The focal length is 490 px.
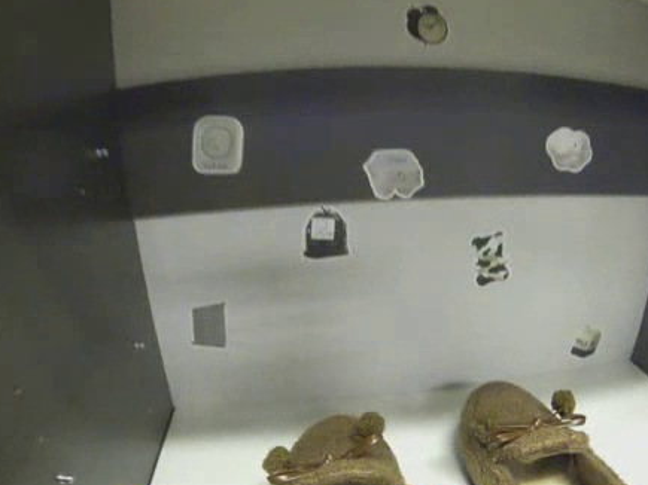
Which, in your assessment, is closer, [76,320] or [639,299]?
[76,320]

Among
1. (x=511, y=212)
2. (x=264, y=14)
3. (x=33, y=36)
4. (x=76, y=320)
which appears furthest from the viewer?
(x=511, y=212)

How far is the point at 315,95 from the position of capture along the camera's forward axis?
34.4 centimetres

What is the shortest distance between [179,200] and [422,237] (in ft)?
0.653

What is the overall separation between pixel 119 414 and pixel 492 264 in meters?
0.332

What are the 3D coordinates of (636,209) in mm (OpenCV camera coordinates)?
(315, -46, 404)

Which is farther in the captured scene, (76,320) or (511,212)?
(511,212)

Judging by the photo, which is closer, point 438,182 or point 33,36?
point 33,36

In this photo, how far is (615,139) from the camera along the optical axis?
377mm

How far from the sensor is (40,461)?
165 mm

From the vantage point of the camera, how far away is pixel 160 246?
0.366 m

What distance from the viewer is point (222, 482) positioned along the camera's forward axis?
0.316 metres

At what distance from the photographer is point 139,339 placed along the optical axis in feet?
1.118

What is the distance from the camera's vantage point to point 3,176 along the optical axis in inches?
6.76

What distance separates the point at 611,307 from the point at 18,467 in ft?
1.723

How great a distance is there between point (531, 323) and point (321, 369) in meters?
0.213

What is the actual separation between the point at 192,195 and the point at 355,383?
0.244m

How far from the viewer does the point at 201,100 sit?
1.097 ft

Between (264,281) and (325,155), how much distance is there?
127 millimetres

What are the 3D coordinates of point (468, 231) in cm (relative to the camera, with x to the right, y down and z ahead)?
(12.3, -1.2, 39.3)

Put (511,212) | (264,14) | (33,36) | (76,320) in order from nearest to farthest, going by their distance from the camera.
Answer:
(33,36) → (76,320) → (264,14) → (511,212)

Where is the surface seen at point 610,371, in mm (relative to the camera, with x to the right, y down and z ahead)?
(325, 152, 446)

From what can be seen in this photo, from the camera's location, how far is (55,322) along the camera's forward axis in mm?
209
